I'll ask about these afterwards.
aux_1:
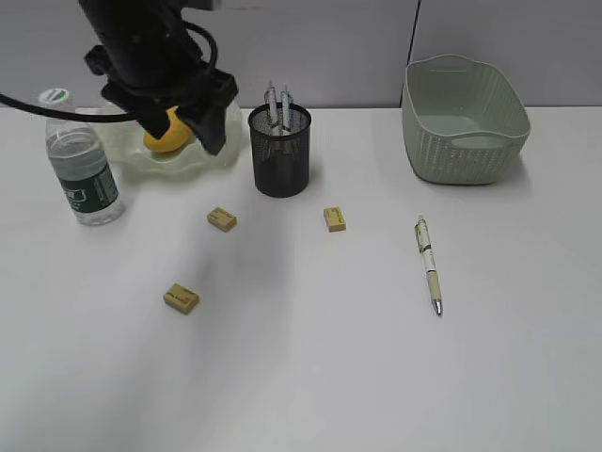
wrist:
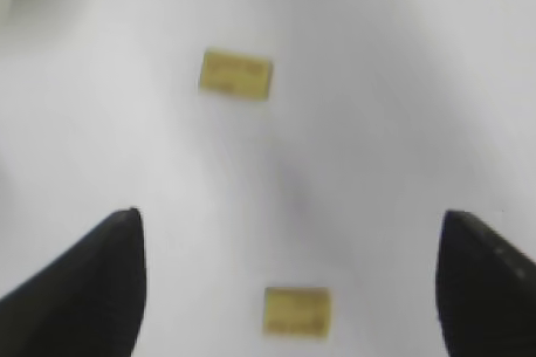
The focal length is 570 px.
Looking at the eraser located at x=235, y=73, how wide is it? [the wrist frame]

0.021 meters

